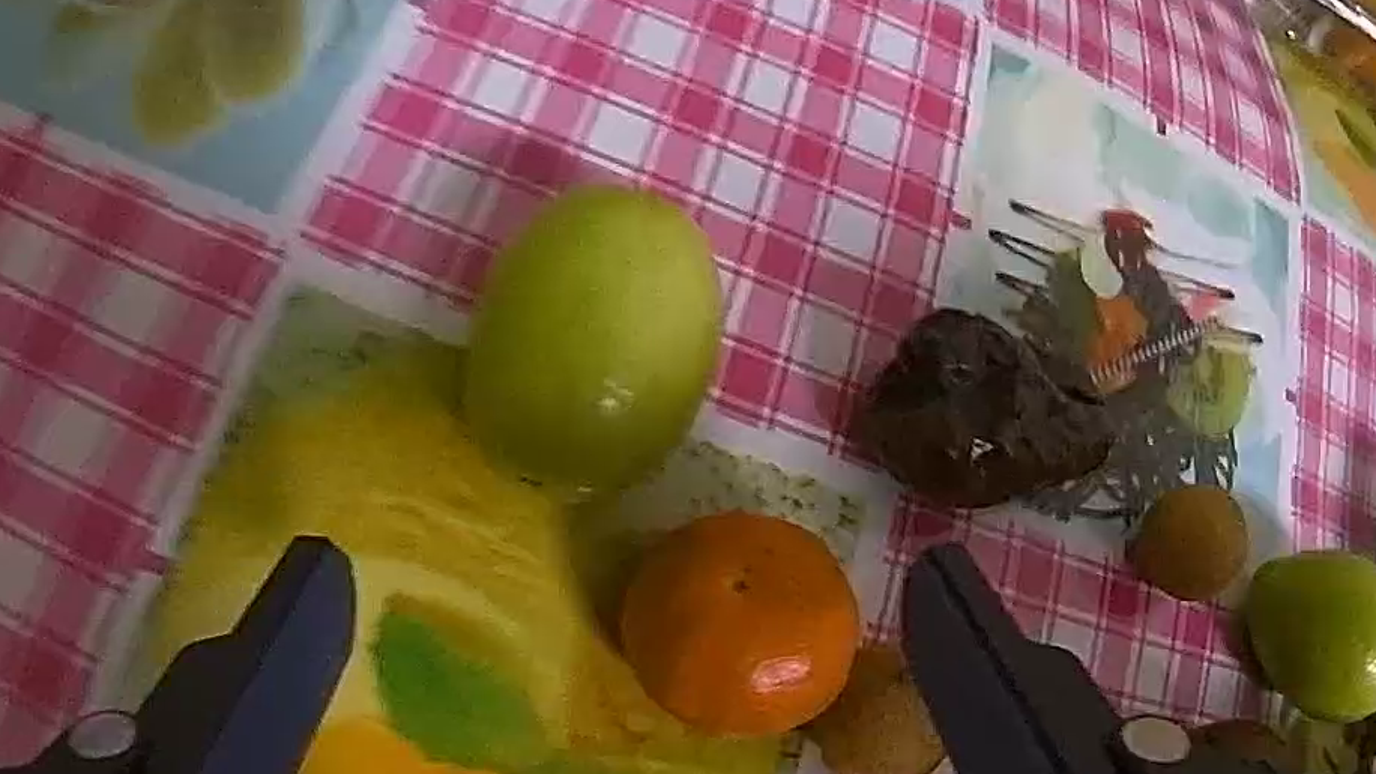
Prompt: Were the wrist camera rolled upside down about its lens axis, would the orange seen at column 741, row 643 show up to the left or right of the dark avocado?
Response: Right

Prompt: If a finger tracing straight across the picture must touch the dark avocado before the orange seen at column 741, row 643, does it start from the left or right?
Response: Right

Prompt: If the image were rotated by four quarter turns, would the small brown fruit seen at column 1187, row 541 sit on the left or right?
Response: Right

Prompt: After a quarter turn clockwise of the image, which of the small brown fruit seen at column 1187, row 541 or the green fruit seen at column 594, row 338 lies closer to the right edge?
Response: The green fruit

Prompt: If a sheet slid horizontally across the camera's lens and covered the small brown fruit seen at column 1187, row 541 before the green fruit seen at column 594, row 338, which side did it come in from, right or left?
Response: Right

